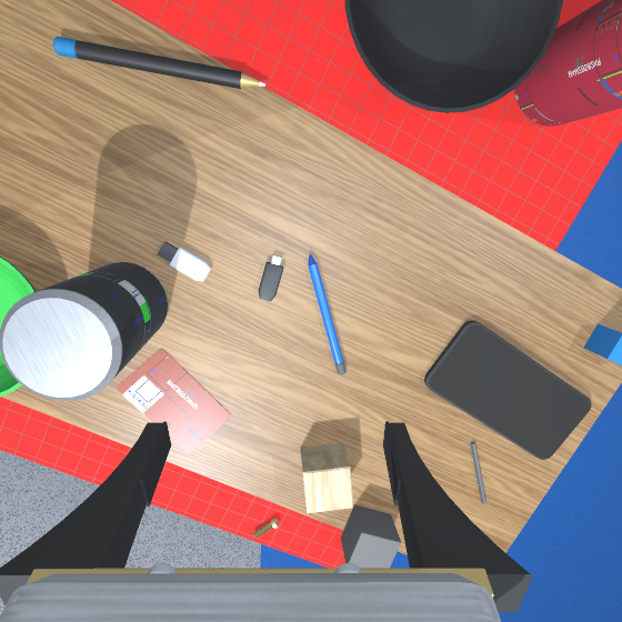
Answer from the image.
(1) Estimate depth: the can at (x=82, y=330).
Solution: 248mm
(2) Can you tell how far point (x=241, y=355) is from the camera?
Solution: 386mm
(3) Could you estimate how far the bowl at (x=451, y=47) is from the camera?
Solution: 338mm
